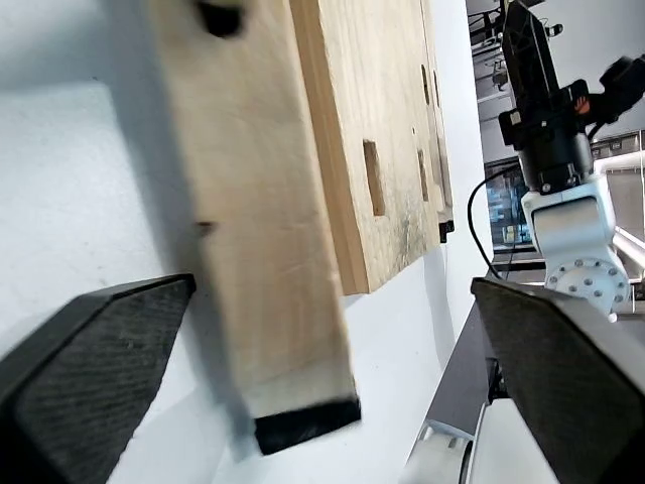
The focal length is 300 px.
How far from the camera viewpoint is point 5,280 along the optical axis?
2.49 inches

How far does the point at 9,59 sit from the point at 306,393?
11.3 cm

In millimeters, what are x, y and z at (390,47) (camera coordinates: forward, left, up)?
(177, -36, 125)

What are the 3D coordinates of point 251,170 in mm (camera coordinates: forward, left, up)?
(92, 23, 28)

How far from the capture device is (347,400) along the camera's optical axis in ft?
0.330

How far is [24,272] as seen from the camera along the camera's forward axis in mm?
66

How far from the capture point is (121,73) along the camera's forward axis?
0.084m

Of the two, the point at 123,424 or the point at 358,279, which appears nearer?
the point at 123,424

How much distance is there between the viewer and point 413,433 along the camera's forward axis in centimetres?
24.5

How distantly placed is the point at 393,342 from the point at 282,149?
17.5cm

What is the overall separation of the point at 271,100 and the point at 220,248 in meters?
0.047

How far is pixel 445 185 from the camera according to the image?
28.8cm

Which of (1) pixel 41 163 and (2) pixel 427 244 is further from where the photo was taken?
(2) pixel 427 244

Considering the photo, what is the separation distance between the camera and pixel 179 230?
0.096m

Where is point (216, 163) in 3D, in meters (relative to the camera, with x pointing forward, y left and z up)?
(0.091, 0.034, 0.030)

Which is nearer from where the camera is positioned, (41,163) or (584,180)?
(41,163)

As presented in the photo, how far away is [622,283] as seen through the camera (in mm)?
255

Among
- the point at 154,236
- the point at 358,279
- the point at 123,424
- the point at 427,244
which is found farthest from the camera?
the point at 427,244

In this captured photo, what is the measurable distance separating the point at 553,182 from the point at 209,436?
0.980ft

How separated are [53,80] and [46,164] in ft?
0.068

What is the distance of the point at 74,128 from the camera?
75mm

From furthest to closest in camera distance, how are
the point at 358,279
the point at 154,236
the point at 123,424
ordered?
the point at 358,279, the point at 154,236, the point at 123,424
